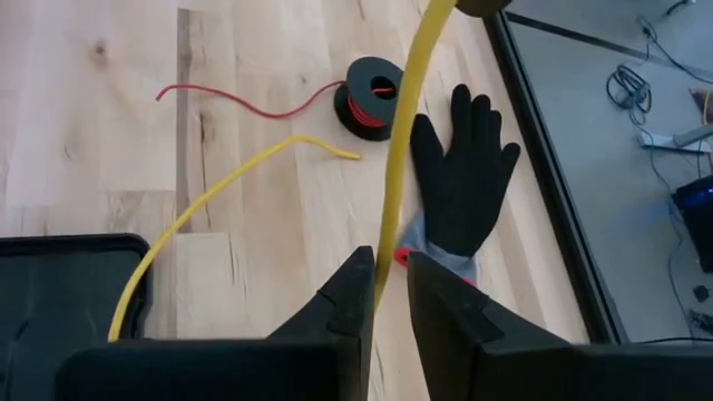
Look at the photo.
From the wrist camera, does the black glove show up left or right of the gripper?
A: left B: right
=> B
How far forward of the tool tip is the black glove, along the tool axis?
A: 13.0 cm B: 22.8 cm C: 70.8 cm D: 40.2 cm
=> B
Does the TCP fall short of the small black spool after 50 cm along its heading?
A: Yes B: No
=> B
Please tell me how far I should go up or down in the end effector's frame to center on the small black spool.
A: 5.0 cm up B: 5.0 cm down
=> A
